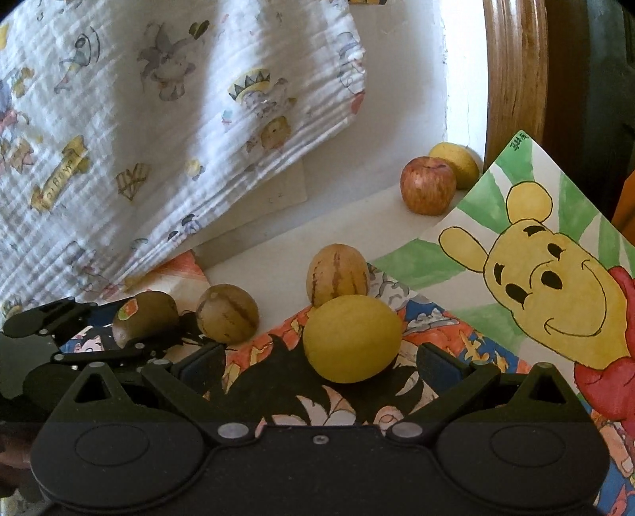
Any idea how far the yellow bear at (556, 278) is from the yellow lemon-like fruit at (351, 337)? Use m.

0.211 m

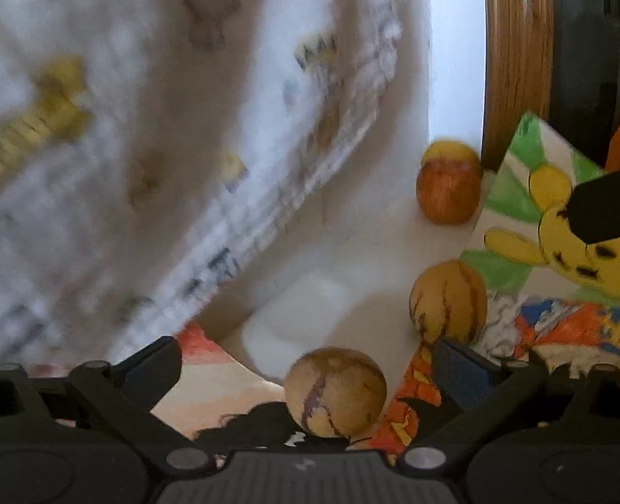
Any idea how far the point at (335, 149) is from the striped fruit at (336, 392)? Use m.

0.156 m

